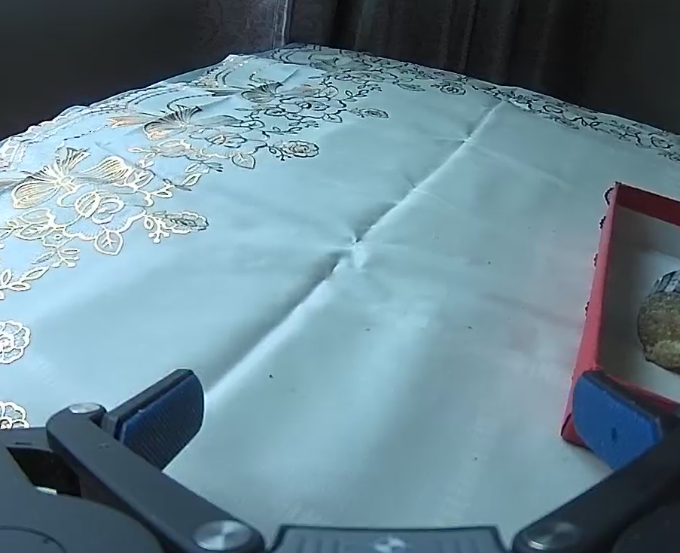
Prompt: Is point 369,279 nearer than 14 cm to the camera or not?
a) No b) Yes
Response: a

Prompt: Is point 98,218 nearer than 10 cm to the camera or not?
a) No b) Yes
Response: a

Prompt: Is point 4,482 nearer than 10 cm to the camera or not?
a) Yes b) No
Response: a

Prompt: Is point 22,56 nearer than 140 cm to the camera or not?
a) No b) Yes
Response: b

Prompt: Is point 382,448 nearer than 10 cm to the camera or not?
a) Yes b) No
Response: b

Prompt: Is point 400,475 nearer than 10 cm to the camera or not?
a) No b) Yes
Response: a

